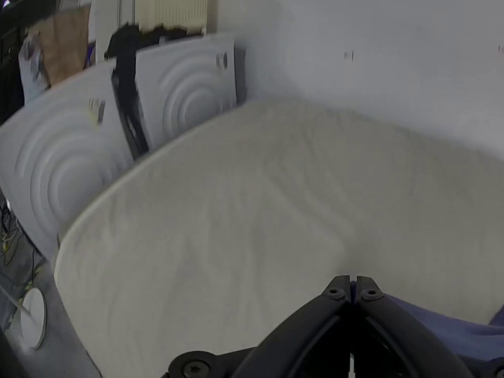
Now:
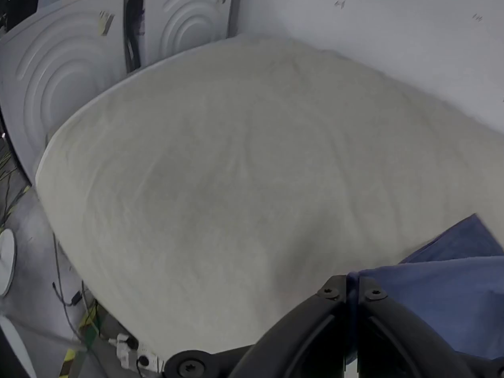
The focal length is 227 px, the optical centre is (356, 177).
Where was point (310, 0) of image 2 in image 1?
[317, 55]
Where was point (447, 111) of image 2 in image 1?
[484, 166]
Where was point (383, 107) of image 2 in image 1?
[413, 186]
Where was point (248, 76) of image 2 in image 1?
[254, 168]
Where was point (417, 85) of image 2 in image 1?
[446, 135]
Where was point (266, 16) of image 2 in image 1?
[273, 76]
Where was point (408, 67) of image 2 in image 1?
[434, 116]
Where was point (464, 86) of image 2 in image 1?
[497, 128]
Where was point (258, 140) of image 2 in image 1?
[269, 277]
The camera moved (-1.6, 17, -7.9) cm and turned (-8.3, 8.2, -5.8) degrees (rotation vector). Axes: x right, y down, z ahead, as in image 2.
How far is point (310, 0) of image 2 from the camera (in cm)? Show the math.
In image 1: (317, 55)
Lens distortion: too large to triangulate
Depth ≈ 92.5 cm
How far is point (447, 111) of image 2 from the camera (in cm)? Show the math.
In image 1: (484, 166)
Lens distortion: too large to triangulate
Depth ≈ 90.5 cm
